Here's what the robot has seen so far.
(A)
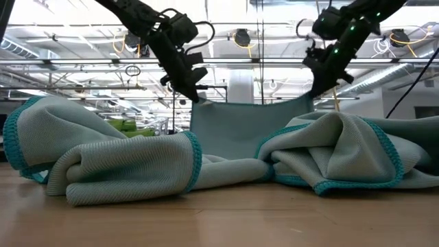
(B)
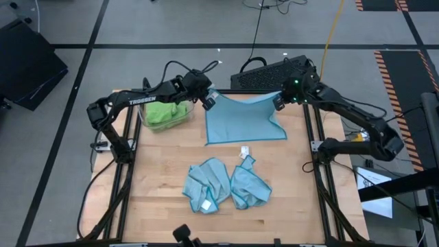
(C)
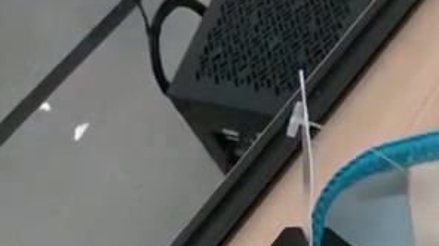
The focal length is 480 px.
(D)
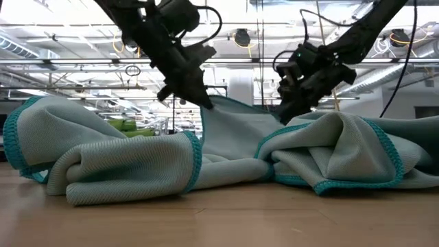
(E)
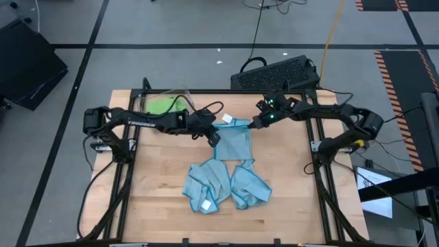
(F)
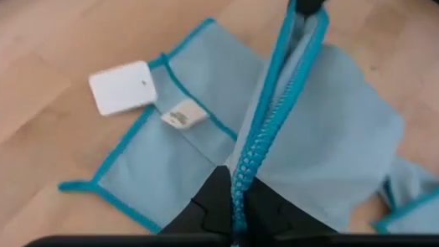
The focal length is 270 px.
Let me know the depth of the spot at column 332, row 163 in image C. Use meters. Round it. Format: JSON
{"value_m": 0.3}
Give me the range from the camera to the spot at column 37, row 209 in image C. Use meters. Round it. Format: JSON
{"value_m": 1.4}
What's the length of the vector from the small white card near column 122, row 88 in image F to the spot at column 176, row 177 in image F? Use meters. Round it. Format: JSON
{"value_m": 0.1}
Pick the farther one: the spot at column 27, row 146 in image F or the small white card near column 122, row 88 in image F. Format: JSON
{"value": "small white card near column 122, row 88 in image F"}
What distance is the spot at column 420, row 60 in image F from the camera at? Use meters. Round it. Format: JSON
{"value_m": 0.3}
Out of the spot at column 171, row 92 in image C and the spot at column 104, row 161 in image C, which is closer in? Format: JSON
{"value": "spot at column 171, row 92 in image C"}
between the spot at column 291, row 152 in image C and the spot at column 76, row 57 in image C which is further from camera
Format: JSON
{"value": "spot at column 76, row 57 in image C"}
